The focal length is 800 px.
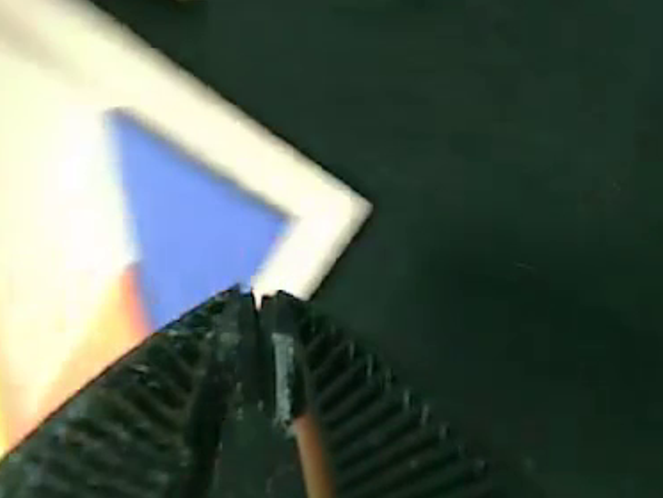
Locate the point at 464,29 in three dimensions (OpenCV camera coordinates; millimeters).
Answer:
(30, -49, 179)

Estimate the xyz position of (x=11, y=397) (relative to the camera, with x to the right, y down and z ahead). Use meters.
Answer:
(-0.071, 0.033, 0.180)

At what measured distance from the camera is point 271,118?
0.178 meters

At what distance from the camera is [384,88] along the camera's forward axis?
7.07 inches

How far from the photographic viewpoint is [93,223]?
0.175 meters

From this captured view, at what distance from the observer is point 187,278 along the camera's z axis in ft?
0.587

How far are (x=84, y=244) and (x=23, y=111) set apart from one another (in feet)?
0.102

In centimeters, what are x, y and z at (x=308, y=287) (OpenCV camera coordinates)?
(-0.5, 0.9, 18.4)

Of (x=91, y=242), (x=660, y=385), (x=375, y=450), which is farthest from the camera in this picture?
(x=660, y=385)

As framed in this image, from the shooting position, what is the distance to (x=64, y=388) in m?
0.180

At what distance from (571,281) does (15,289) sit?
0.415 ft

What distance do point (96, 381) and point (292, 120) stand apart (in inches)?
3.44

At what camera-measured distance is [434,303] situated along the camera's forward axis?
0.624 ft

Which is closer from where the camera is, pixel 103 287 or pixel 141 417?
pixel 141 417

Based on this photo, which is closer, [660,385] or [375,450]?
[375,450]

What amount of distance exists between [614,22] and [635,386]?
0.283 ft

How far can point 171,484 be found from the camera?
0.298ft

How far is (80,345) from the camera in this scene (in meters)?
0.179

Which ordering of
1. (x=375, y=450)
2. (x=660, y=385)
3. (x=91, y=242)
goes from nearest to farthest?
(x=375, y=450) → (x=91, y=242) → (x=660, y=385)

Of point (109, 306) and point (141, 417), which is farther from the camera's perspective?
point (109, 306)

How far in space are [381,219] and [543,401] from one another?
0.060m

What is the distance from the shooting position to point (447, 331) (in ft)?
0.629

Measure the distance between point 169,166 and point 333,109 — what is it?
0.038 m
